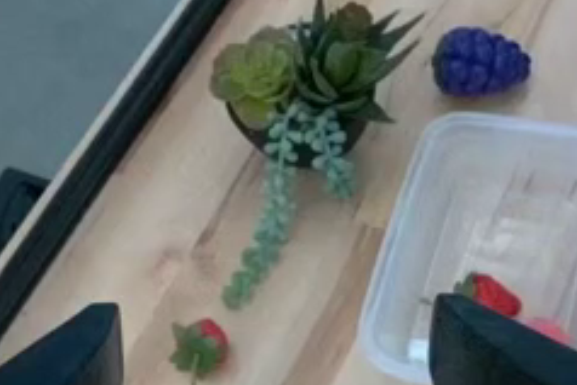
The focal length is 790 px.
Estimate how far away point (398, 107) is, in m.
0.562
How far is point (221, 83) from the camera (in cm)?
52.3
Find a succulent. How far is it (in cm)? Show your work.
Location: (258, 64)
Edge pixels: (230, 103), (291, 37)
Apparent size = sqrt((291 - 230)^2 + (103 - 37)^2) = 90 px
Physical size: about 5.8 cm
Distance from the camera = focal length * physical size / apparent size = 790 * 5.8 / 90 = 50.9 cm
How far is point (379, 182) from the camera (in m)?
0.535
